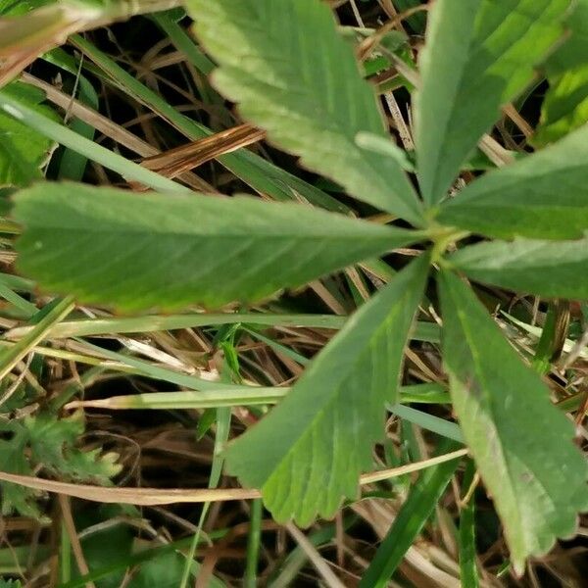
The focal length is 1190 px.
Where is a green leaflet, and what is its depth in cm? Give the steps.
Location: (181, 245)
Edges: (17, 242), (416, 239)
Size in the image = sqrt((416 - 17)**2 + (242 - 239)**2) = 399 px
Physical size ~ 5.2 cm
Distance from the camera = focal length * physical size / size in the image = 1190 * 5.2 / 399 = 15.5 cm
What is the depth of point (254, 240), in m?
0.156
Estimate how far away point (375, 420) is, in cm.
16.6
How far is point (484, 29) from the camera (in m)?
0.163
